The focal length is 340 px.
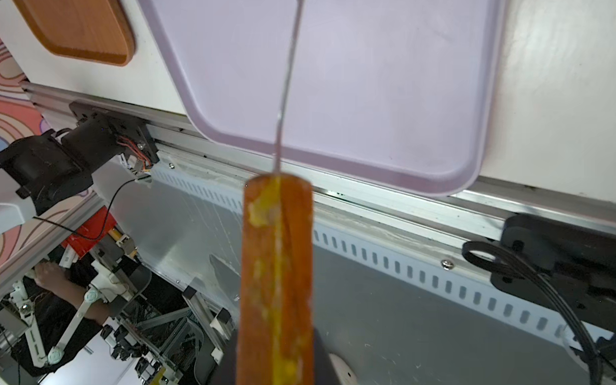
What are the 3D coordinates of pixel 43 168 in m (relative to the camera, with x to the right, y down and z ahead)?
(-0.331, -0.028, 0.391)

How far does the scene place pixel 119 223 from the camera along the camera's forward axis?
31.97 inches

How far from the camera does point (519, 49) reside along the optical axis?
0.173m

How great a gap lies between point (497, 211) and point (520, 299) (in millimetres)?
78

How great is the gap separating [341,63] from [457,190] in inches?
4.36

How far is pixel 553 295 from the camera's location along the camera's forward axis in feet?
0.734

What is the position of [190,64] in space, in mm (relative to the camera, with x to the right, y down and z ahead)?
(-116, -117, 310)

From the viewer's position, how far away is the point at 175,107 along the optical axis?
1.211ft

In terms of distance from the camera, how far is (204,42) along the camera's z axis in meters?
0.279

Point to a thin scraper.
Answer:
(275,272)

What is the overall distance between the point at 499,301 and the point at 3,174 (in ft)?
1.772

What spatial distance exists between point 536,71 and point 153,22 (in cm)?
29.5

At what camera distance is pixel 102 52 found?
369 millimetres

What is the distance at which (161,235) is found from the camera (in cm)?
68.7

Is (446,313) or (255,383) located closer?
(255,383)

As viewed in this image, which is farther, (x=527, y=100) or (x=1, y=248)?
(x=1, y=248)

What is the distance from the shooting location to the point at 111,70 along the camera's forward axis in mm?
392
